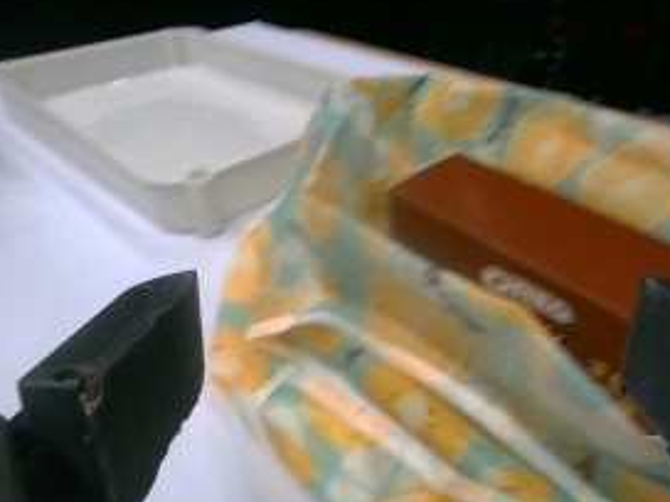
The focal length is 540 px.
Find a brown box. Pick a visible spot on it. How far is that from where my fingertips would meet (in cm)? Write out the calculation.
Where the fingertips would meet: pixel (401, 308), depth ≈ 11.2 cm
Brown box: pixel (545, 252), depth ≈ 20.5 cm
Forward = object depth - fingertip depth = 20.5 - 11.2 = 9.3 cm
Right of the fingertips ≈ 6.3 cm
Down from the fingertips ≈ -1.6 cm
Total distance = √(forward² + right² + down²) = √(9.3² + 6.3² + (-1.6)²) = 11.3 cm
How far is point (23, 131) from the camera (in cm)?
44.1
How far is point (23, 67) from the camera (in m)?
0.47
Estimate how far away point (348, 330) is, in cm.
21.1
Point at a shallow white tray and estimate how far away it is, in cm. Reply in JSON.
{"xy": [173, 109], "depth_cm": 47.7}
